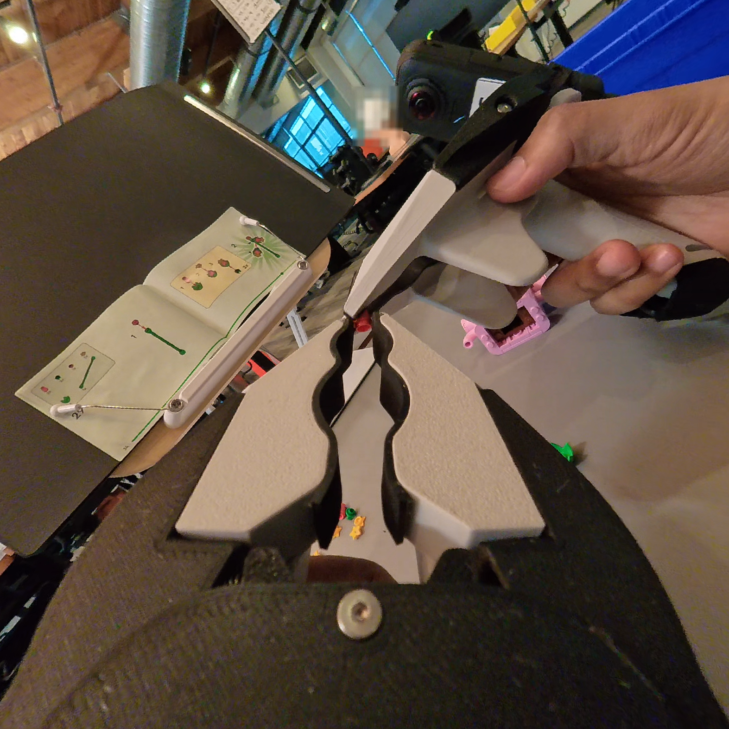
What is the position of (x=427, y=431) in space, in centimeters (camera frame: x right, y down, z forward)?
(1.5, 1.5, 8.4)

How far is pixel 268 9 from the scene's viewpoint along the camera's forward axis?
186.7 centimetres

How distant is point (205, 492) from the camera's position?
7.1 cm

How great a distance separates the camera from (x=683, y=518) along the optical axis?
14.5 cm

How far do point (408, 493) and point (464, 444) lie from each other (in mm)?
18

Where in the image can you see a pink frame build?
(511, 328)

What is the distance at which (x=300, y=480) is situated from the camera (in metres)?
0.07

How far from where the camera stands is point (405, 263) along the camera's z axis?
14.7cm

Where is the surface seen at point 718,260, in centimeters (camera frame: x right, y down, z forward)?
(14.8, -4.3, 15.4)

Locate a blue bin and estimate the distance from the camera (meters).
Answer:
(692, 10), 0.224 meters

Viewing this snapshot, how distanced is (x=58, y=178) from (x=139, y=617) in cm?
47.6

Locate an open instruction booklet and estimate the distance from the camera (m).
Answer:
(153, 338), 0.341 m

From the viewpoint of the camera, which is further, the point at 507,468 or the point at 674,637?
the point at 507,468

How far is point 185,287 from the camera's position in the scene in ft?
1.20

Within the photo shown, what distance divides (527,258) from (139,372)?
32.2cm

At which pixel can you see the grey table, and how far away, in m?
[644, 396], 0.190 m

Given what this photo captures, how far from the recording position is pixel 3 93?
329.9 centimetres

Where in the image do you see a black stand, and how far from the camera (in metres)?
[66, 227], 0.359 metres

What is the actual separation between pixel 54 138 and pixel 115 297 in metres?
0.20

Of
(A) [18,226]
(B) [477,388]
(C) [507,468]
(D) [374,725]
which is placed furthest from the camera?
(A) [18,226]

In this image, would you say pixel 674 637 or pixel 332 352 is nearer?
pixel 674 637

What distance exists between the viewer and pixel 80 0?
337.3 cm
